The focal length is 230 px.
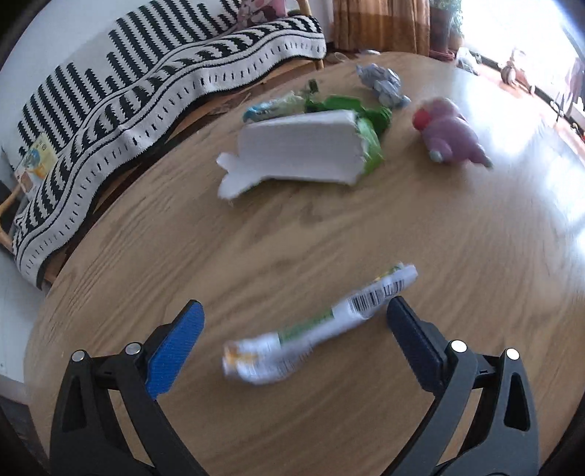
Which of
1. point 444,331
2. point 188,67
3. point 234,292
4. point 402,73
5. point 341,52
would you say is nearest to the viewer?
point 444,331

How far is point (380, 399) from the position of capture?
90mm

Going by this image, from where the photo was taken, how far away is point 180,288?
0.477 ft

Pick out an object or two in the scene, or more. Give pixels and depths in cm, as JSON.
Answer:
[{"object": "purple plush toy", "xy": [452, 133], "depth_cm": 12.8}, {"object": "striped sofa", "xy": [145, 83], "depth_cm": 51.7}, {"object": "wooden table", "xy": [255, 249], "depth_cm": 14.9}, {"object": "green wrapper", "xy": [369, 120], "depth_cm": 15.9}]

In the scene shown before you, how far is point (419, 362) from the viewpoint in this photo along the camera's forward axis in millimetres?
70

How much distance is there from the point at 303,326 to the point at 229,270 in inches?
2.49

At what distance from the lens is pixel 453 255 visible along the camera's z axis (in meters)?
0.119

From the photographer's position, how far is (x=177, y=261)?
0.157 metres

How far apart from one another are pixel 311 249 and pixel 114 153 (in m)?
0.727

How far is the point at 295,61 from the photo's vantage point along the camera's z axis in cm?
74.8

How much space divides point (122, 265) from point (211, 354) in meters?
0.130

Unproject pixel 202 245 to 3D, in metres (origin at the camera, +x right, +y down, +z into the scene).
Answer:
(-0.067, 0.006, 0.160)

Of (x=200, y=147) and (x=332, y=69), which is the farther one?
(x=332, y=69)

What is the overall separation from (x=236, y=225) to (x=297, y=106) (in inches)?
6.07

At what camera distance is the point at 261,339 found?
0.362ft

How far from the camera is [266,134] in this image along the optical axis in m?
0.159

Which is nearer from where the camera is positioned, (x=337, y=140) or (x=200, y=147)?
(x=337, y=140)

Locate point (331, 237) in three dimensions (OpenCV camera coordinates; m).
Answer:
(0.025, 0.000, 0.142)
